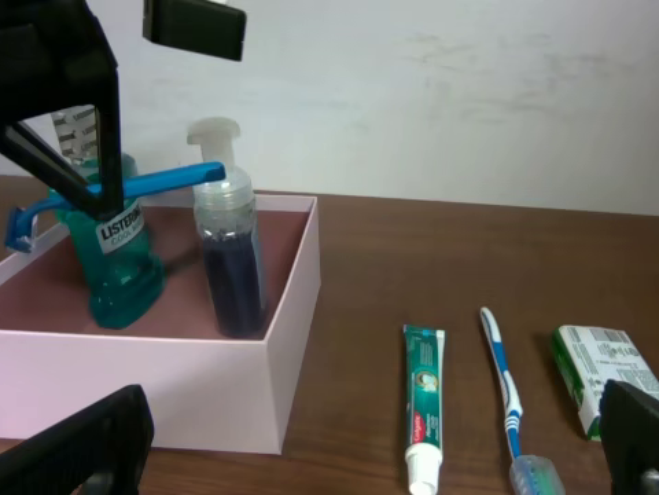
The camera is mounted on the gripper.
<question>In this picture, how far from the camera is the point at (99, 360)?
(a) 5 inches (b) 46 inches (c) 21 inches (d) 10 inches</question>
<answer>d</answer>
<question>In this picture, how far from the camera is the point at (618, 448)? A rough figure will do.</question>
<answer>3 inches</answer>
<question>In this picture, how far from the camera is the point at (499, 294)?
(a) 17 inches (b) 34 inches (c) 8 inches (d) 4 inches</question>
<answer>a</answer>
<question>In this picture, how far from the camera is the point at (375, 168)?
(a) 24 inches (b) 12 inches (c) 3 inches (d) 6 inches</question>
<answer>a</answer>
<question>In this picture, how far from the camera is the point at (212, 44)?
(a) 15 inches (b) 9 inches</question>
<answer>b</answer>
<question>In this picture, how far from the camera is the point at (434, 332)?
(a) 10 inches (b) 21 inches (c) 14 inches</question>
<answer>c</answer>
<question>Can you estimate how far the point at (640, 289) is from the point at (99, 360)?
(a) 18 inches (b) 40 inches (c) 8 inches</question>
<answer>a</answer>
